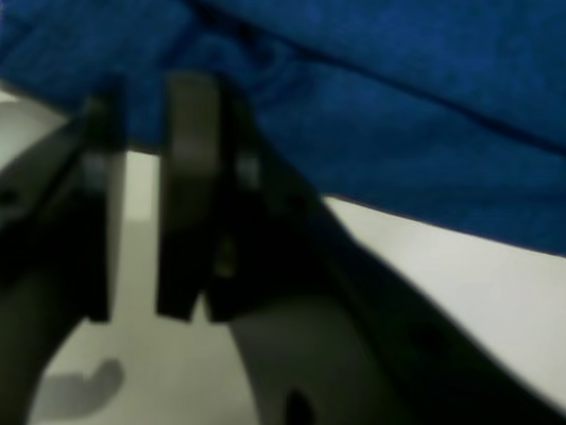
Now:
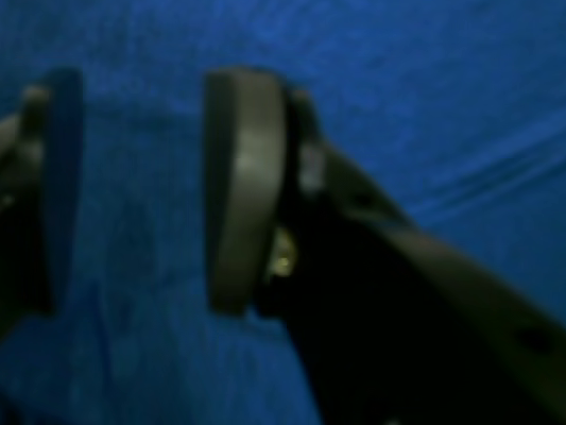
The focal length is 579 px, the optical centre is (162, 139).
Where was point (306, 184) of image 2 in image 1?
on the gripper
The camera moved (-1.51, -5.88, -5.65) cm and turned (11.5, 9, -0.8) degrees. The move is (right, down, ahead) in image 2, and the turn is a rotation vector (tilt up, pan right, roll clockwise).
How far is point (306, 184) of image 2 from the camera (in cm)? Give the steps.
Match in image 1: it moves with the camera, so can't triangulate
Depth ≈ 8.8 cm
